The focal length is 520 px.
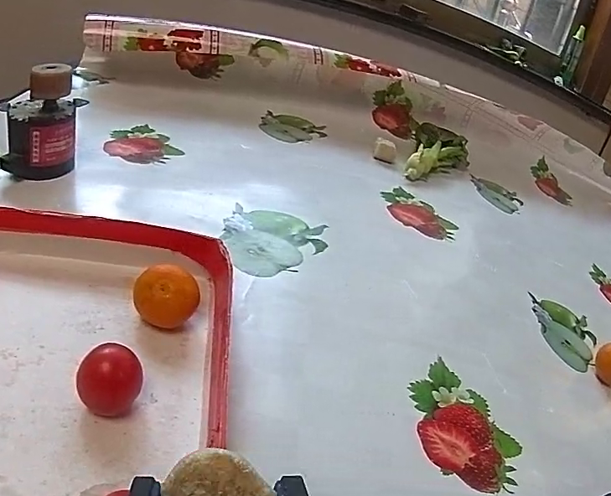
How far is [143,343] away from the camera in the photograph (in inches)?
10.35

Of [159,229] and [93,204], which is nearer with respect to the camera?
[159,229]

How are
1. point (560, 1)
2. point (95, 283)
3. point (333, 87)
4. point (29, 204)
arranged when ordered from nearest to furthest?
point (95, 283), point (29, 204), point (333, 87), point (560, 1)

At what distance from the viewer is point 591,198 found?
76.9 cm

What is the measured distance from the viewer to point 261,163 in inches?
19.50

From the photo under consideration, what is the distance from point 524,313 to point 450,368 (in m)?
0.130

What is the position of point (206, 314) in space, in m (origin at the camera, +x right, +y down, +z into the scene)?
(-0.058, 0.038, 0.295)

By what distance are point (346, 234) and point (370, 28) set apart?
1098mm

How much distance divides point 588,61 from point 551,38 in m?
0.194

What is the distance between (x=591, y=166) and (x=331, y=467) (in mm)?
755

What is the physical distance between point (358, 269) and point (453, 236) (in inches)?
5.73

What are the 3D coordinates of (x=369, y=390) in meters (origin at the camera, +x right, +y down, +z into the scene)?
(0.037, 0.079, 0.283)

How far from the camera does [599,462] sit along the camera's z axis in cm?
29.3

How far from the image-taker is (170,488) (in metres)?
0.104

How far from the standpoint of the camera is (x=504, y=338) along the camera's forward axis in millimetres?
371

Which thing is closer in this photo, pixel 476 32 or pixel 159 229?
pixel 159 229

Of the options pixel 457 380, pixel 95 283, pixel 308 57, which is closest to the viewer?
pixel 95 283

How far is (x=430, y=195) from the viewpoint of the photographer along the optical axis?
0.548m

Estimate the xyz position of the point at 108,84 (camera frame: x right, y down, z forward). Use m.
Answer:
(-0.233, -0.214, 0.592)

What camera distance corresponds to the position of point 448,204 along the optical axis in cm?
54.7

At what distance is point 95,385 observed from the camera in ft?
0.669

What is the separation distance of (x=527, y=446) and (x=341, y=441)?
130 millimetres

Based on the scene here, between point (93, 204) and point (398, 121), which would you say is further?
point (398, 121)
